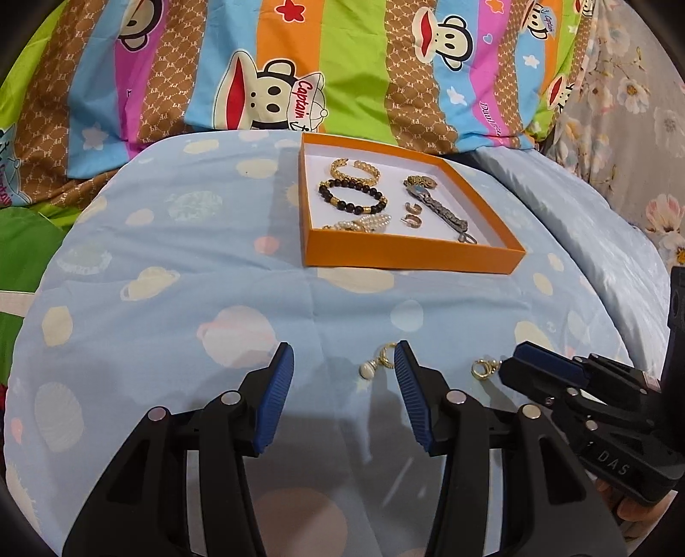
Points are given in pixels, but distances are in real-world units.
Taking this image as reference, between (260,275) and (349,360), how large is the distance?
0.263ft

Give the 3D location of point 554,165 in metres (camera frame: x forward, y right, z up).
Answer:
(0.687, 0.804, 0.429)

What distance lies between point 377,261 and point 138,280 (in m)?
0.173

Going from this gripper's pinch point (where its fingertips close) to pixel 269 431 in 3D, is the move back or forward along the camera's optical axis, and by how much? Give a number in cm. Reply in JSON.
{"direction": "back", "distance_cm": 5.6}

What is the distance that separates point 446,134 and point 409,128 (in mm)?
79

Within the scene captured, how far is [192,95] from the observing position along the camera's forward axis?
337mm

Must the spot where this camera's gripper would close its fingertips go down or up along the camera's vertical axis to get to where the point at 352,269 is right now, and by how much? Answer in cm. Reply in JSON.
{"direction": "up", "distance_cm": 4.1}

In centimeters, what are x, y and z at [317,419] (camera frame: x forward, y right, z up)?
(11.7, -1.2, -7.0)

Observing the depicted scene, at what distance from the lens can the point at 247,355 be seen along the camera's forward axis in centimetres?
13.1

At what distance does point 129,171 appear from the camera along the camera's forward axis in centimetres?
22.8

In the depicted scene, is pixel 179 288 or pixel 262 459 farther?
pixel 179 288

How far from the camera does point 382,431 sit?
0.118 m

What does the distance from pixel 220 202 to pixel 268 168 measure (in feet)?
0.272

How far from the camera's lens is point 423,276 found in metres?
0.199

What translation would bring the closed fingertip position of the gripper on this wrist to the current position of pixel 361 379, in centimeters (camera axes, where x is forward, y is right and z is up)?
(0.6, 1.1, -2.1)

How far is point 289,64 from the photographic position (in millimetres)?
365

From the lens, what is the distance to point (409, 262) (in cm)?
19.3

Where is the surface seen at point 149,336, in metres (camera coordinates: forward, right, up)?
(0.121, -0.113, -0.034)

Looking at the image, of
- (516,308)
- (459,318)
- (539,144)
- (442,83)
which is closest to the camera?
(459,318)

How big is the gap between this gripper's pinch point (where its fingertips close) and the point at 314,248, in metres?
0.070

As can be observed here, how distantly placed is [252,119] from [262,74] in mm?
90

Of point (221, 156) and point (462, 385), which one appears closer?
point (462, 385)

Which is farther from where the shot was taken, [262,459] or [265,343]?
[265,343]

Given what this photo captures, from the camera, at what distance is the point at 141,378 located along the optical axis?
0.104 meters

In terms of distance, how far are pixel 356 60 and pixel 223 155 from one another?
1.167 ft

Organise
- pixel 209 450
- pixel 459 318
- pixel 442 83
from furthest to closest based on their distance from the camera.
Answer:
1. pixel 442 83
2. pixel 459 318
3. pixel 209 450

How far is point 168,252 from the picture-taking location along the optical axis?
0.164 metres
